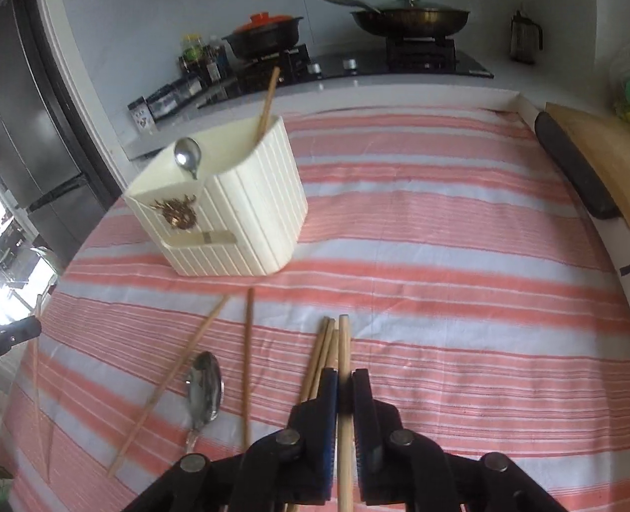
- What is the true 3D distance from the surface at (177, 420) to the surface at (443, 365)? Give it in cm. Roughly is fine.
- ~23 centimetres
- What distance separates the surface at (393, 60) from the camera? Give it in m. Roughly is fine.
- ~0.66 metres
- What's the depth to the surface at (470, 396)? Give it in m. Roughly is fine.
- ~0.18 metres
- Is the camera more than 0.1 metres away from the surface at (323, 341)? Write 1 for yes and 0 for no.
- 1
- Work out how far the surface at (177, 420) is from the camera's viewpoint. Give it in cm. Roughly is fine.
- ~22 centimetres
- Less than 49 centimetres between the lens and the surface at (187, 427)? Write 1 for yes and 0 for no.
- 1
